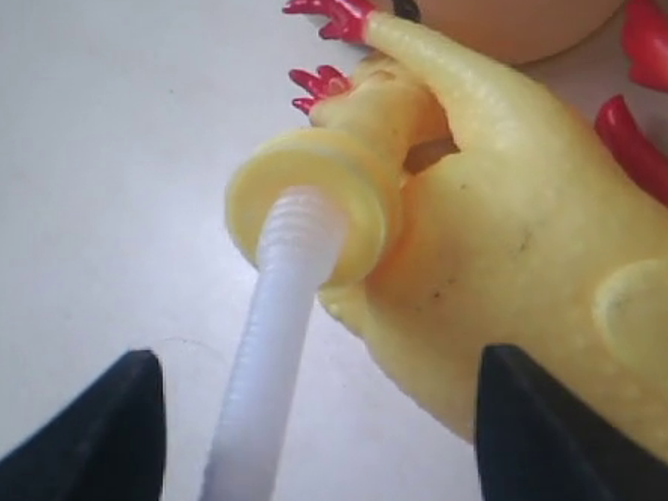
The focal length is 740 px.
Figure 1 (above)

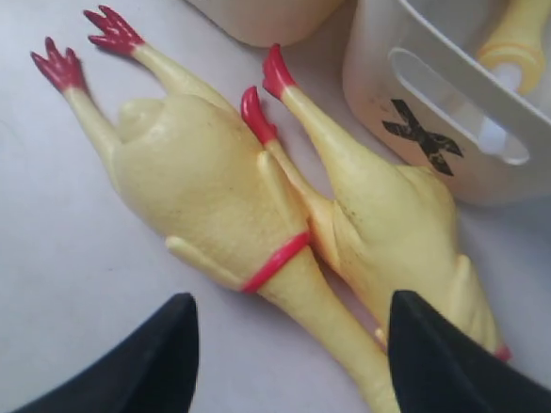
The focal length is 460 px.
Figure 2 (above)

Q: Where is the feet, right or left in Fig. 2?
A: left
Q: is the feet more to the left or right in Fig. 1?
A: right
